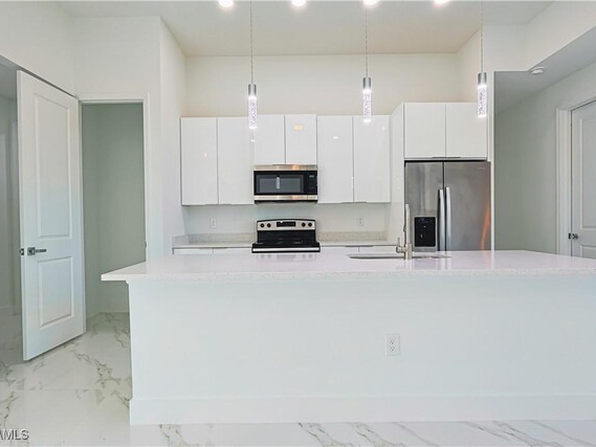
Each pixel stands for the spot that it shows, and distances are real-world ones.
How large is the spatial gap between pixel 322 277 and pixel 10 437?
1766 mm

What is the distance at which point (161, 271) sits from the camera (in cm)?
199

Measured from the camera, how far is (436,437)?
6.66ft

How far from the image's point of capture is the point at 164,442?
1997mm

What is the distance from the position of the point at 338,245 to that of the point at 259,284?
1.99m

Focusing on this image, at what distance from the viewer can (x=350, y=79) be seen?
4569 millimetres

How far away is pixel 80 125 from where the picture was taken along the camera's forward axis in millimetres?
3763

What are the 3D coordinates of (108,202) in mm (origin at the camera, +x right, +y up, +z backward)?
(-2192, 242, -4706)

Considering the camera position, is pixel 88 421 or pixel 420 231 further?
pixel 420 231

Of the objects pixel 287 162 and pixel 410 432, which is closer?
pixel 410 432

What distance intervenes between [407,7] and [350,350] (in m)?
2.96

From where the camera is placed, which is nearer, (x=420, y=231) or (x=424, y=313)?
(x=424, y=313)

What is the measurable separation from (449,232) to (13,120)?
198 inches

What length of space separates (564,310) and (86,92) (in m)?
4.02

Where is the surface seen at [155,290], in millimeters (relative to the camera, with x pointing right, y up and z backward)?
(-758, -356, -2169)

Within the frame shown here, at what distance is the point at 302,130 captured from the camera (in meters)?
4.16

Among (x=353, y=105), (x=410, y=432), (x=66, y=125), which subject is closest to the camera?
(x=410, y=432)

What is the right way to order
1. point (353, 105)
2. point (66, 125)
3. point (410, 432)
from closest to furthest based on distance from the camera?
1. point (410, 432)
2. point (66, 125)
3. point (353, 105)

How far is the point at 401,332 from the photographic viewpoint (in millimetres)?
2213

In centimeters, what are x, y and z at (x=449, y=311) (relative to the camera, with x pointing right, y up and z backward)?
(81, -47, -221)

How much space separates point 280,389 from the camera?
2208mm

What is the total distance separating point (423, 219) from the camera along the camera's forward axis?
12.5 feet

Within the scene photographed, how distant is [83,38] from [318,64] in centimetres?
235
